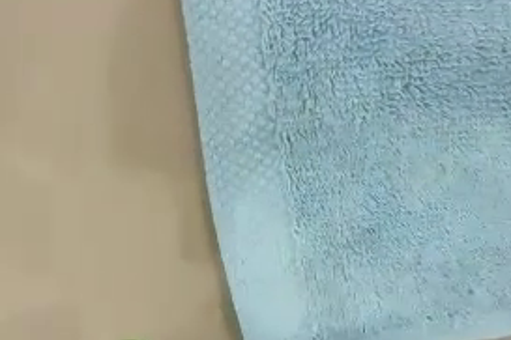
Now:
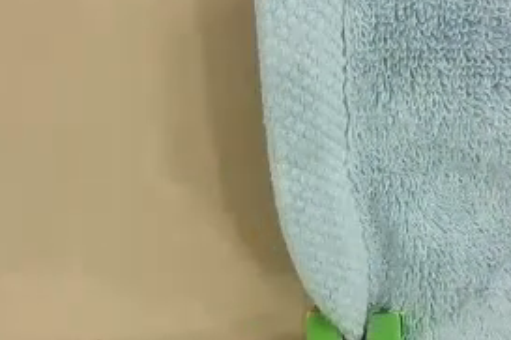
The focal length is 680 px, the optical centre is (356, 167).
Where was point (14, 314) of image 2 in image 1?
[4, 317]
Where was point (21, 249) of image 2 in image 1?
[9, 256]
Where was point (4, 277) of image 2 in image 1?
out of view
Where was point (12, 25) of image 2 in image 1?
out of view
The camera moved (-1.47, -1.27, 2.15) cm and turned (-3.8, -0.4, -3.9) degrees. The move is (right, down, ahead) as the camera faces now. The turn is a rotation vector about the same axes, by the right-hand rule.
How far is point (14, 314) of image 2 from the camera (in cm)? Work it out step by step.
Match in image 1: (4, 317)
Lens distortion: too large to triangulate
Depth ~ 15.1 cm
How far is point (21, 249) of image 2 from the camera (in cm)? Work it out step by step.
Match in image 1: (9, 256)
Lens distortion: too large to triangulate
Depth ~ 14.5 cm
